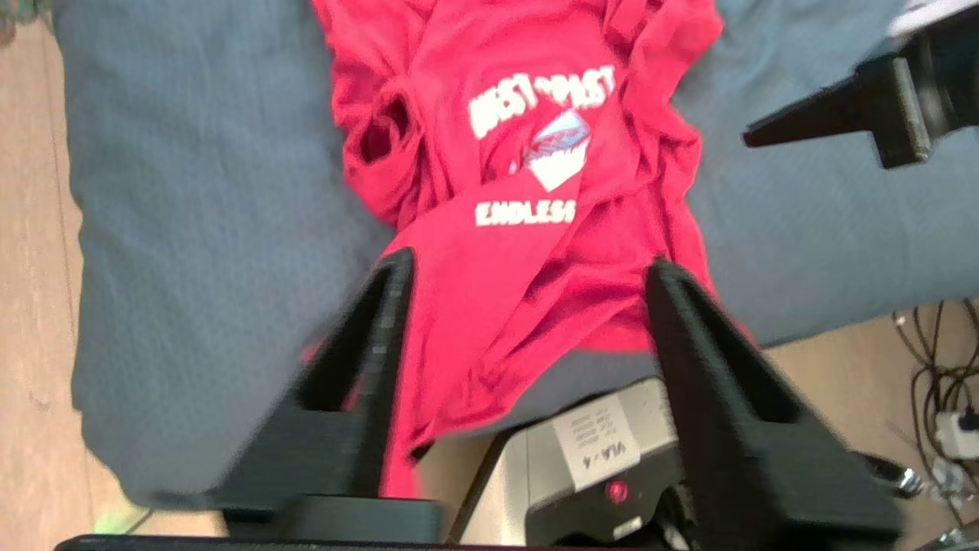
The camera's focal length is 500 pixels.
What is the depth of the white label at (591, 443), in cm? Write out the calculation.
Actual size ≈ 9.6 cm
Edges: (564, 455), (628, 428)
Size in the image = sqrt((628 - 564)^2 + (455 - 428)^2) = 69 px
Depth = focal length * actual size / size in the image = 500 * 9.6 / 69 = 69.6 cm
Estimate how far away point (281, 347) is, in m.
0.308
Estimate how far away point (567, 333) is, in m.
0.326
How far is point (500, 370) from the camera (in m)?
0.321
